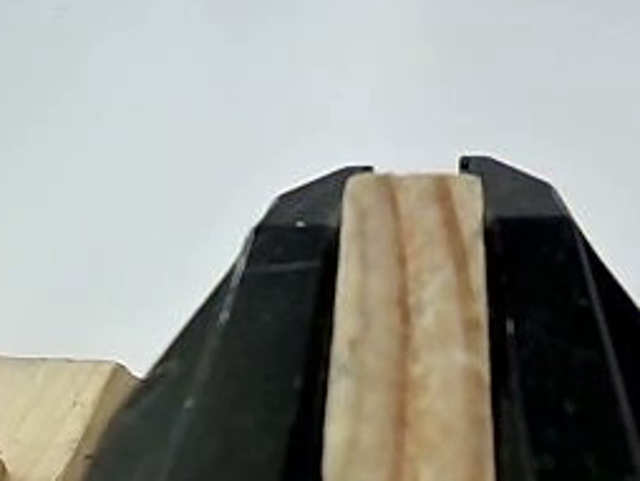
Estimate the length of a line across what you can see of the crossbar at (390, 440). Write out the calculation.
Actual size ~ 1.3 cm
Opposite edges: (323, 440), (492, 440)
Size in pixels = 492 - 323 = 169 px
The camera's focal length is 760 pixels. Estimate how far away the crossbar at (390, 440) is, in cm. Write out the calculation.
Distance = focal length * actual size / size in pixels = 760 * 1.3 / 169 = 5.8 cm
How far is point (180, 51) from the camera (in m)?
0.33
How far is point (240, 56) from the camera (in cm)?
31.7
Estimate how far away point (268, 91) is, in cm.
29.7
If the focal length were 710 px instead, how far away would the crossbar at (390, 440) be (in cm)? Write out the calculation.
Distance = focal length * actual size / size in pixels = 710 * 1.3 / 169 = 5.5 cm
